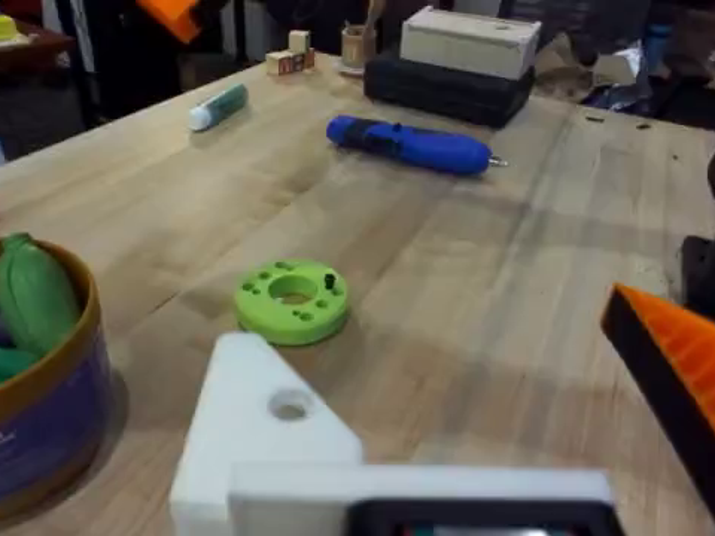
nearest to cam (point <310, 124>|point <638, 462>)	Point <638, 462>.
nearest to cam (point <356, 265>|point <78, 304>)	Point <78, 304>.
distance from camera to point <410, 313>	43.9 centimeters.
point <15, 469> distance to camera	25.7 centimeters.
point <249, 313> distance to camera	39.7 centimeters.
